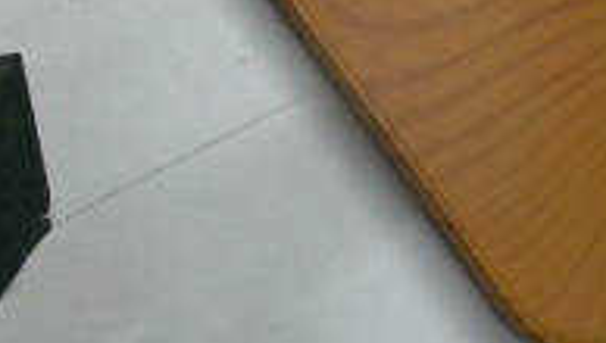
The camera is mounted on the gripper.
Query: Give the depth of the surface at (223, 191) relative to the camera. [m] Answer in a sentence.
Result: In this image, the depth of the surface at (223, 191) is roughly 0.177 m.
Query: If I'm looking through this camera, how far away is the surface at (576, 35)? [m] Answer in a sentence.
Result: In this image, the depth of the surface at (576, 35) is roughly 0.218 m.
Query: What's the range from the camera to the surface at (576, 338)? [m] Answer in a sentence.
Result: The range from the camera to the surface at (576, 338) is 0.177 m.
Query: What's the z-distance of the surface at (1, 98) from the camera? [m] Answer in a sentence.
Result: Along the camera's viewing axis, the surface at (1, 98) is 0.080 m out.
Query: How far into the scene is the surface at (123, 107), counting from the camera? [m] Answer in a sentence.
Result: Judging by eye, the surface at (123, 107) is 0.180 m from the camera.
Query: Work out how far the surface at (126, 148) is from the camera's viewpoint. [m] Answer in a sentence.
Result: The image puts the surface at (126, 148) at a depth of 0.176 m.
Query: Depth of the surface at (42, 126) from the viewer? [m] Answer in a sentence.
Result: From where the picture was taken, the surface at (42, 126) is about 0.173 m away.
